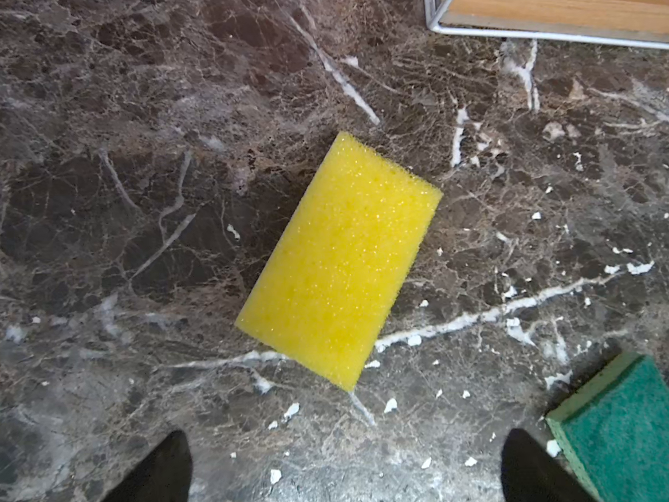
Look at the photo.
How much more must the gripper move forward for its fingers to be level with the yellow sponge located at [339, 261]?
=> 115 millimetres.
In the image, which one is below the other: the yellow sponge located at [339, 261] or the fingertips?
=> The fingertips.
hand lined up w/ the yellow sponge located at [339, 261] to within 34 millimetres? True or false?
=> True.
